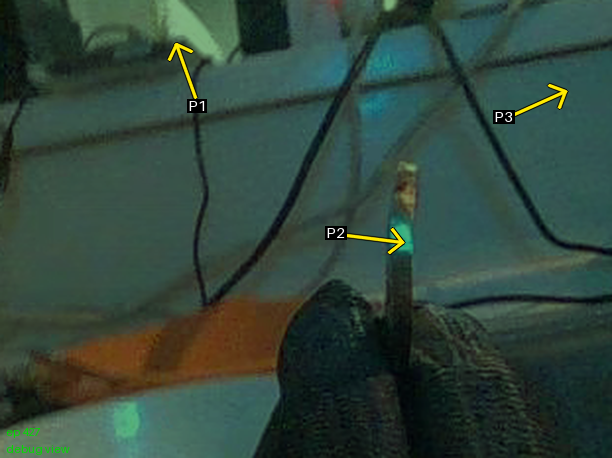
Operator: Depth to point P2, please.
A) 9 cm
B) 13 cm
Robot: A) 9 cm
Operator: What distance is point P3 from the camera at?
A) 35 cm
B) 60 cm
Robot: B) 60 cm
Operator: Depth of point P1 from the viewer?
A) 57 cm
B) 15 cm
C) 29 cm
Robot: A) 57 cm
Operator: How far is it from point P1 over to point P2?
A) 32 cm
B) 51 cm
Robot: B) 51 cm
